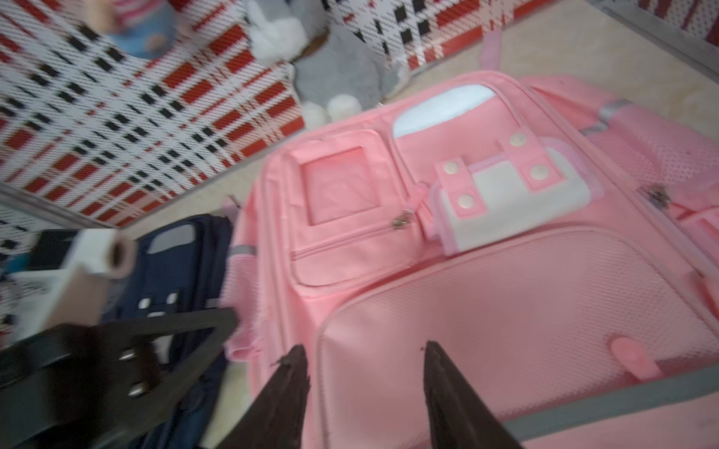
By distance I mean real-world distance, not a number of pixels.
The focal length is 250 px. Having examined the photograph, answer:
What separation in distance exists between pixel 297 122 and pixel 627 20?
52.4cm

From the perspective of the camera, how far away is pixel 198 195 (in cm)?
59.9

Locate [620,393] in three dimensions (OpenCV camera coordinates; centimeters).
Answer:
(13.2, 8.1, 12.7)

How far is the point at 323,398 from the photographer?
0.17 m

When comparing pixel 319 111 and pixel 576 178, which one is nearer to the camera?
pixel 576 178

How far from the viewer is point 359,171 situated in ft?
0.91

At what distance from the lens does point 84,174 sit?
57.5 centimetres

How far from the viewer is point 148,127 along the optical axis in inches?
20.11

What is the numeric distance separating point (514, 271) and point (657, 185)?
0.12 m

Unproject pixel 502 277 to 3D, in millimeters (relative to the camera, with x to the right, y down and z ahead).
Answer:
(100, 36, 176)

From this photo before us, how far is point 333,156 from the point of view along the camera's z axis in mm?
300

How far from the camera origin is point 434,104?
0.909ft

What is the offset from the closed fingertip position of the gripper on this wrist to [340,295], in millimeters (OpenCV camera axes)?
(-16, 6, 114)

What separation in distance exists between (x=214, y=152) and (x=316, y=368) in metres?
0.56

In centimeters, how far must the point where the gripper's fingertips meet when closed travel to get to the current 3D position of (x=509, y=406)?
11.3

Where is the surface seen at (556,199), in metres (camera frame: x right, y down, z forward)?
(0.146, -0.016, 0.186)

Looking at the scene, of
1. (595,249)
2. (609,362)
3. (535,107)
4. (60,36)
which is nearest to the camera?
(609,362)

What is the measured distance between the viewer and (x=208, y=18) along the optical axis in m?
0.39

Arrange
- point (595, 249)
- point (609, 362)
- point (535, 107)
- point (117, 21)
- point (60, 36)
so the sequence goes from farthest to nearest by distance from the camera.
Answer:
point (60, 36) > point (117, 21) > point (535, 107) > point (595, 249) > point (609, 362)

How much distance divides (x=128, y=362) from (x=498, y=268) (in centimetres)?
25.4

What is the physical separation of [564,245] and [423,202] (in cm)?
10.5

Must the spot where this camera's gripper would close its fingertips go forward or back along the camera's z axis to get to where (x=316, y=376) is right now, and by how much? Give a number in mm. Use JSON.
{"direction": "forward", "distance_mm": 80}

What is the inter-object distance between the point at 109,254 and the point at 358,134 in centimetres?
24.9

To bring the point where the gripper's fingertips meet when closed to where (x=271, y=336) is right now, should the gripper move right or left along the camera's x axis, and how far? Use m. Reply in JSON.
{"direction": "left", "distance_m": 0.066}

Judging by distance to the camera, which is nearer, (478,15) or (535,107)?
(535,107)

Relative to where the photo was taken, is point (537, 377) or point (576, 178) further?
point (576, 178)

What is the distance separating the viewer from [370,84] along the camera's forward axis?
388mm
